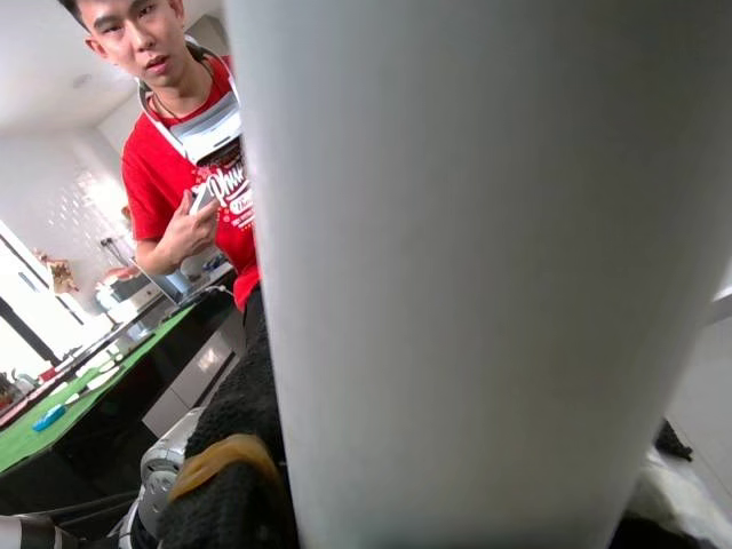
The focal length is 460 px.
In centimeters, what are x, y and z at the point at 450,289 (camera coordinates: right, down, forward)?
(0.8, 0.2, 4.6)

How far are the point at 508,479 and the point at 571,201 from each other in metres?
0.030

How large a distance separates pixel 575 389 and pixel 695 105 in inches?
1.17

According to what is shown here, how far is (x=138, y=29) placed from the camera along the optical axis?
829 millimetres

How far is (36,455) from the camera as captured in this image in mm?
781

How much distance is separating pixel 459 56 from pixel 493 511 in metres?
0.048

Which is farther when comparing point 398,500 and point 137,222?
point 137,222

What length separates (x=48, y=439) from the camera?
824 mm

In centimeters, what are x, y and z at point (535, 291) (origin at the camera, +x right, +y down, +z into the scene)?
(1.7, 0.2, 4.6)

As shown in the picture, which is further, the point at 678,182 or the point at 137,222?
the point at 137,222

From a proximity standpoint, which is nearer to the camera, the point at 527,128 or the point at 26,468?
the point at 527,128

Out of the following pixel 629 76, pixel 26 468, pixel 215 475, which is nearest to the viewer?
pixel 629 76

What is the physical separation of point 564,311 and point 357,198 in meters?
0.024

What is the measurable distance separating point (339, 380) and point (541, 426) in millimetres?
22

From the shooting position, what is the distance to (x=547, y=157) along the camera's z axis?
0.142 feet

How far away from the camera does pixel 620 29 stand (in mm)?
42

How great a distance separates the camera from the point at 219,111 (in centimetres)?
95.5

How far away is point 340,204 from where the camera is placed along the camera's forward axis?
4.6 cm

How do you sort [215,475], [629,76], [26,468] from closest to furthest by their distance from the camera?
[629,76] → [215,475] → [26,468]

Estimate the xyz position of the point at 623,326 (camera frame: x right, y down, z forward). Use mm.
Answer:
(26, 6, 47)

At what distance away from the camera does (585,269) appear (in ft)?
0.149

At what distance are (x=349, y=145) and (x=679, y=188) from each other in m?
0.032

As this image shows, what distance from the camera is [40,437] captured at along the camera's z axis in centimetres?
88.4
